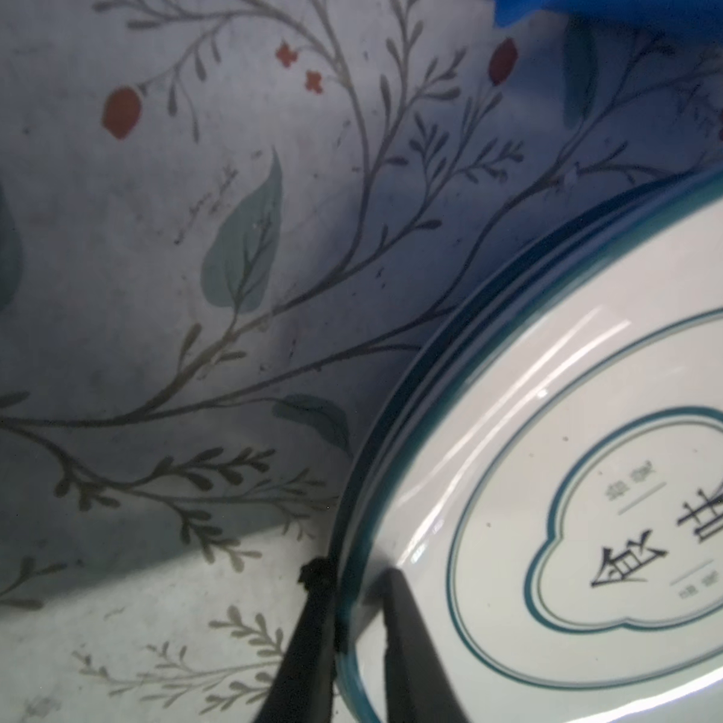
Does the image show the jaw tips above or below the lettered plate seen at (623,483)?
The jaw tips appear below the lettered plate seen at (623,483) in the image.
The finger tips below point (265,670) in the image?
No.
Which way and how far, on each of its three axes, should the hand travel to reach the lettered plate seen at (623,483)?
77 mm right, 7 mm up and 26 mm forward, relative to the hand.
